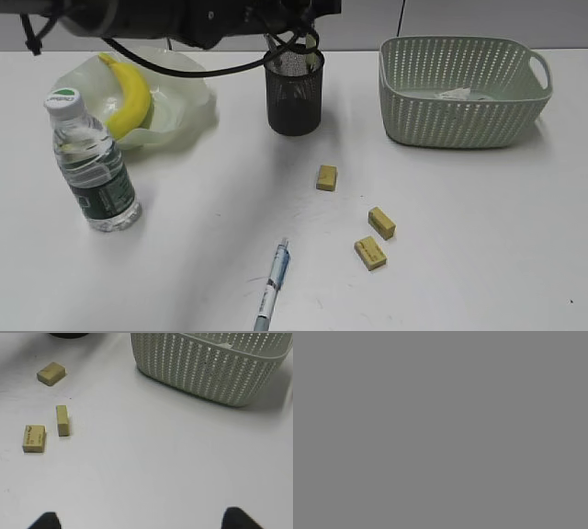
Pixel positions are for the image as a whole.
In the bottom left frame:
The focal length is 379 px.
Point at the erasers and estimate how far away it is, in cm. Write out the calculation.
Position in the image: (51, 373)
Edges: (41, 381), (62, 366)
Apparent size = √((62 − 41)² + (381 − 366)²) = 26 px
True size ≈ 3.5 cm
Distance from the camera = focal length × true size ÷ apparent size = 379 × 3.5 ÷ 26 = 51.0 cm
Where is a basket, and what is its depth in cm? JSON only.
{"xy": [215, 334], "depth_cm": 57.9}
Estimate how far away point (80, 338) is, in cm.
56.9
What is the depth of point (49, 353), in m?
0.54
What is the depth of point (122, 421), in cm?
46.8
